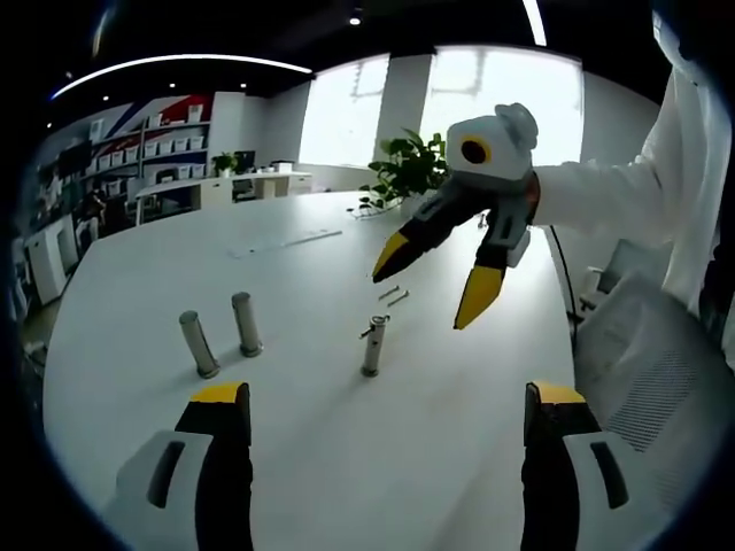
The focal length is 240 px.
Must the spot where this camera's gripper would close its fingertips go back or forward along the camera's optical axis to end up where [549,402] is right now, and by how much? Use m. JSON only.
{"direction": "back", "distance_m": 0.041}

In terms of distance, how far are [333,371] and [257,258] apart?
30.2 centimetres

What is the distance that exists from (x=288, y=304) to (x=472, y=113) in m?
2.744

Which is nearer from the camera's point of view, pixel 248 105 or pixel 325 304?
pixel 325 304

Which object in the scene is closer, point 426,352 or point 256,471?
point 256,471

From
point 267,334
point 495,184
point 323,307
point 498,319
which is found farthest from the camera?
point 498,319

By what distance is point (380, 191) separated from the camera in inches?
32.66

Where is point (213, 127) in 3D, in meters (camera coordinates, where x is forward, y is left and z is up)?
(3.361, 3.521, 3.191)

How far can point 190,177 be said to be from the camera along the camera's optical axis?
3.382 m

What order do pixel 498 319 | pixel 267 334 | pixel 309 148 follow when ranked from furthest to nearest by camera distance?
pixel 309 148, pixel 498 319, pixel 267 334

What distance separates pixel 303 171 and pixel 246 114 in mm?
2456

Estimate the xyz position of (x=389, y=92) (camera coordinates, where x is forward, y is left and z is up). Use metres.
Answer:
(2.405, -0.090, 2.402)

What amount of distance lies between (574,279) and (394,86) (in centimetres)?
304.1

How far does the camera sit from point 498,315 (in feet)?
1.177

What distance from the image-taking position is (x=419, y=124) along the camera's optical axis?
2.358 m

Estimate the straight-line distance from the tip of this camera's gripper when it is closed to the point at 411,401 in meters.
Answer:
0.102

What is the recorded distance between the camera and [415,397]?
206 mm

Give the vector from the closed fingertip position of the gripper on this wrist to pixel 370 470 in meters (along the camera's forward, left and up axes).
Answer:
(0.022, 0.012, -0.078)

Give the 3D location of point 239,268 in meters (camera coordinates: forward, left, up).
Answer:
(0.376, 0.253, 0.024)

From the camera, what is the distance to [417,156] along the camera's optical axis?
834 mm

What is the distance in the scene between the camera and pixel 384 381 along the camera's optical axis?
21.9 cm

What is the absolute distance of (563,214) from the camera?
0.699 feet

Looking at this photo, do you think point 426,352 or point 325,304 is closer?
point 426,352

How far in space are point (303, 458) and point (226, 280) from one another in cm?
30.4

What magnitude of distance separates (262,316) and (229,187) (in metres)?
2.879

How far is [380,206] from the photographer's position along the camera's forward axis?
0.766 meters

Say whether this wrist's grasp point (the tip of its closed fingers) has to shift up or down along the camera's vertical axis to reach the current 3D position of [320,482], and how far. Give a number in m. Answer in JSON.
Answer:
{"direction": "down", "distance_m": 0.080}
